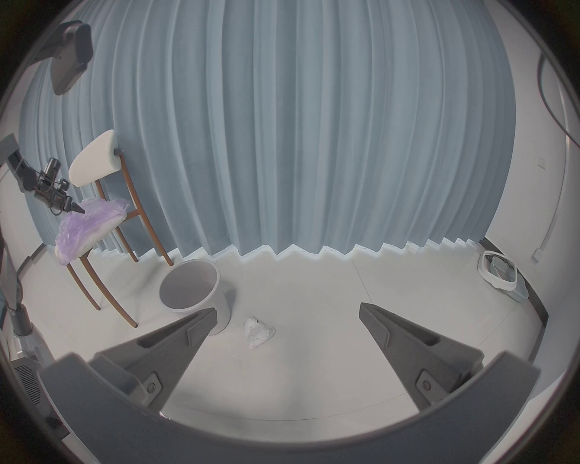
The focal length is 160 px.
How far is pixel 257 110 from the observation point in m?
0.525

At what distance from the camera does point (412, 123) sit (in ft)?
1.536

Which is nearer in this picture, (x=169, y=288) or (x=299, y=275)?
(x=169, y=288)

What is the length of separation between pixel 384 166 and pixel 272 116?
516mm

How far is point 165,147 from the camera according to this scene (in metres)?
0.539

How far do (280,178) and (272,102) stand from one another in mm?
295

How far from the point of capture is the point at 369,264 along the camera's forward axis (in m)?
0.772

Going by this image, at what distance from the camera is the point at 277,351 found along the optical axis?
463mm

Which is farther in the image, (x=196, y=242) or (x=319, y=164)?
(x=196, y=242)

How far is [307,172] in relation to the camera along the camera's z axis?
646 mm

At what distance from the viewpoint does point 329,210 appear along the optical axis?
743 mm

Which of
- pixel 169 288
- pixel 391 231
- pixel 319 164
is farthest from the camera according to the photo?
pixel 391 231

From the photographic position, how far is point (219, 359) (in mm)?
425

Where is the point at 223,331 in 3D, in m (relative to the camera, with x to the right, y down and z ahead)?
(-0.254, 0.382, 0.518)

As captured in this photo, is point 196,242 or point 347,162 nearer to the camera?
point 347,162

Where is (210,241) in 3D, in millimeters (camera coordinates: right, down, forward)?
(-431, 48, 804)

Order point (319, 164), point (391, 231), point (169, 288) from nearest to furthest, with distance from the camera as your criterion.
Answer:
1. point (169, 288)
2. point (319, 164)
3. point (391, 231)

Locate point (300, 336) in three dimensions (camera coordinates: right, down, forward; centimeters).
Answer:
(4.0, 38.0, 50.5)

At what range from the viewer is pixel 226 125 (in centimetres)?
49.0

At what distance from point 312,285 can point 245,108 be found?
802 millimetres

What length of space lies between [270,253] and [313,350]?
0.541 m

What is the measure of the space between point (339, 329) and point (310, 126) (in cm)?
78.6

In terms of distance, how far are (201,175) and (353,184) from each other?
68.8 cm
